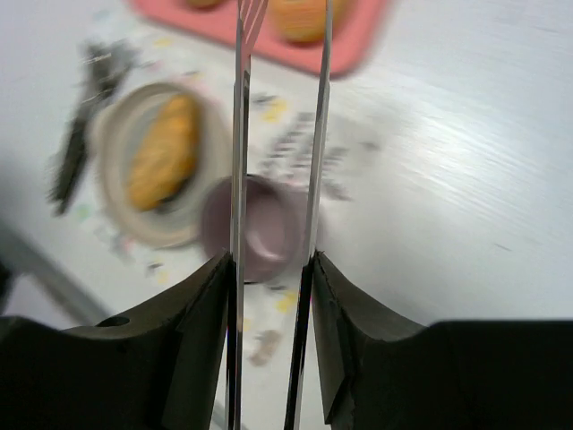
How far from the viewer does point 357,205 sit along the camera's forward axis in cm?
32.9

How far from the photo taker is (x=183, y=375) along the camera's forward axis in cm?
7.6

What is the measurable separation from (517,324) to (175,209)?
400mm

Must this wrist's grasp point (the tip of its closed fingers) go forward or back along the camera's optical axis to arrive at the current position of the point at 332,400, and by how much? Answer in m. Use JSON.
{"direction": "back", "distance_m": 0.068}

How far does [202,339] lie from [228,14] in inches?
14.89

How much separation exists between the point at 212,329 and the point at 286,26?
0.311m

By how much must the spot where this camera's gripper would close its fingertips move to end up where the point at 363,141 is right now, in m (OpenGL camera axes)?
(0.078, 0.089, -0.175)

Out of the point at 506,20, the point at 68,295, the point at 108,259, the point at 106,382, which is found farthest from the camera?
the point at 68,295

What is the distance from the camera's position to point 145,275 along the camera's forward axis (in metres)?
0.436

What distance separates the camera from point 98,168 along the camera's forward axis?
0.444 m

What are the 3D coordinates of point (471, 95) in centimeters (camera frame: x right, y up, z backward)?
(15.4, 10.4, -29.0)

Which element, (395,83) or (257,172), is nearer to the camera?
(395,83)

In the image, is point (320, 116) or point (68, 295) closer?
point (320, 116)

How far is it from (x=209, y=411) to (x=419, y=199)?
0.259 m

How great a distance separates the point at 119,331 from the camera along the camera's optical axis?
0.065 meters

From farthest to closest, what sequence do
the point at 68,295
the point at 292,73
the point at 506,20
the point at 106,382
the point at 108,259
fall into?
the point at 68,295, the point at 108,259, the point at 292,73, the point at 506,20, the point at 106,382

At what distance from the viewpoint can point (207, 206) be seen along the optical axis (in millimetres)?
287

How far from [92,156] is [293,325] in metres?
0.339

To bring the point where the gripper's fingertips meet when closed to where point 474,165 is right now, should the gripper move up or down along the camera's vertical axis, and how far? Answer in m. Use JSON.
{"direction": "up", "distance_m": 0.062}

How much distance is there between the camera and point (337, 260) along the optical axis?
338 mm

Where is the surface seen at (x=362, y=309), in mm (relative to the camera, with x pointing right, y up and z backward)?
(18, -22, -85)

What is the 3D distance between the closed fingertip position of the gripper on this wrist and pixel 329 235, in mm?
197

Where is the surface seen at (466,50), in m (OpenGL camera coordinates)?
(0.150, 0.142, -0.290)

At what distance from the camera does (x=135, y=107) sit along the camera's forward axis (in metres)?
0.416

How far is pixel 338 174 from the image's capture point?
33.4cm

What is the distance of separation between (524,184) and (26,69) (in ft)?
2.148

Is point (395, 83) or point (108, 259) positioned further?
point (108, 259)
